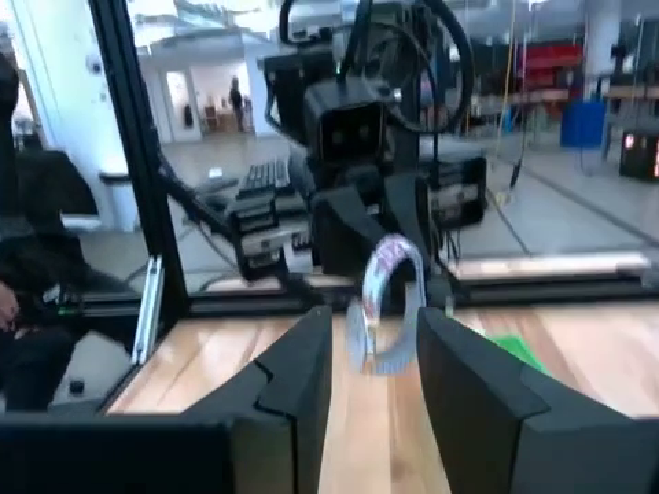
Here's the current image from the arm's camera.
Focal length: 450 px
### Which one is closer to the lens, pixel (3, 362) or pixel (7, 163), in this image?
pixel (7, 163)

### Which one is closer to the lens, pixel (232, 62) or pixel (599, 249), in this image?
pixel (599, 249)

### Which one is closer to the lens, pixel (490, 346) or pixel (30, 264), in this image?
pixel (490, 346)

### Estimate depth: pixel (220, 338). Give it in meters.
0.641 m

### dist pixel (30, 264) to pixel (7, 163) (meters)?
0.157 m

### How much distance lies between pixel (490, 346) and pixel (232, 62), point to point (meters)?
4.495 m

